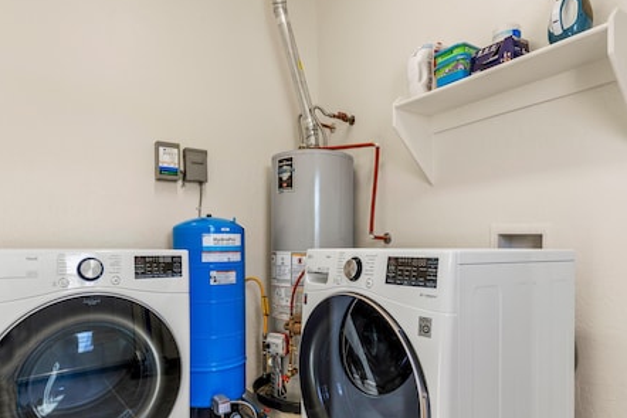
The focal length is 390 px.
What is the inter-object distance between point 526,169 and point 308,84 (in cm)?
155

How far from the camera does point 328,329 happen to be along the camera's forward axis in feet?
3.88

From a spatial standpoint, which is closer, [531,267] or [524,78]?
[531,267]

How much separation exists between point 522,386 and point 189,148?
5.92 feet

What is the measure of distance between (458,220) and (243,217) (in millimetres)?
1158

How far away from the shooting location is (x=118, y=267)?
1.19 m

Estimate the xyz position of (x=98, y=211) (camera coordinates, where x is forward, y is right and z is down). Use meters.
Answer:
(1.84, -1.01, 0.02)

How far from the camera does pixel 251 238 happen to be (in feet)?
7.46

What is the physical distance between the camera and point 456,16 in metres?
1.83

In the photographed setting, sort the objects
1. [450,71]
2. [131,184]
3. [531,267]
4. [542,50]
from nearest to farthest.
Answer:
[531,267], [542,50], [450,71], [131,184]

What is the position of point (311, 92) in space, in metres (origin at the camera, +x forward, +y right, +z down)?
(2.64, -0.02, -0.75)

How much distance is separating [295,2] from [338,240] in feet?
5.30

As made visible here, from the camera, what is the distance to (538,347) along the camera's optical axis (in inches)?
40.9

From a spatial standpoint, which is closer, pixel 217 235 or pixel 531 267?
pixel 531 267

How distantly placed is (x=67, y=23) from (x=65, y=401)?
1.64 metres

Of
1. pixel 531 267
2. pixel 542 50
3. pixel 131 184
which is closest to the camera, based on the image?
pixel 531 267

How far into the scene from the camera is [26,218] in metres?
1.68

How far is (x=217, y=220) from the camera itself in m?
1.81

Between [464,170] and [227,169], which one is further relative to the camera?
[227,169]

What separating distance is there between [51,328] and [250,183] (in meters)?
1.34

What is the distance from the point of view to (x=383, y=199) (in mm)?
2150

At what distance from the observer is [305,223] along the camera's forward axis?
78.1 inches

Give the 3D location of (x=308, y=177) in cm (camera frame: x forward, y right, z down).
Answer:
(201, -3, -15)
